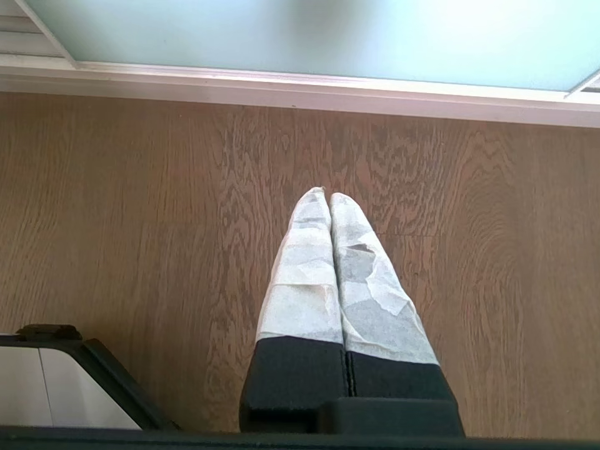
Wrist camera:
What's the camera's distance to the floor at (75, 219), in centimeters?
69.8 centimeters

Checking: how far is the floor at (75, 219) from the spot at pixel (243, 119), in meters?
0.352 meters

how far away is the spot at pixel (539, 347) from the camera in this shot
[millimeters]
712 millimeters

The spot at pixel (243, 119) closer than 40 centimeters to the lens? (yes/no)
No

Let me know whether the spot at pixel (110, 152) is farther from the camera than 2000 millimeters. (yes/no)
No

